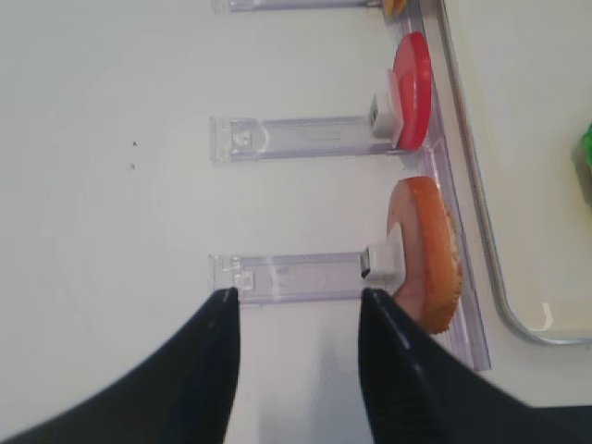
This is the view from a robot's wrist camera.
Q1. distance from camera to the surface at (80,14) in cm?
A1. 41 cm

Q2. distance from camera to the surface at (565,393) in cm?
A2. 29 cm

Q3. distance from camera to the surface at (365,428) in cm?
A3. 28 cm

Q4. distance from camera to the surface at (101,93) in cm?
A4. 38 cm

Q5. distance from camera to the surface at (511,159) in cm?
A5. 36 cm

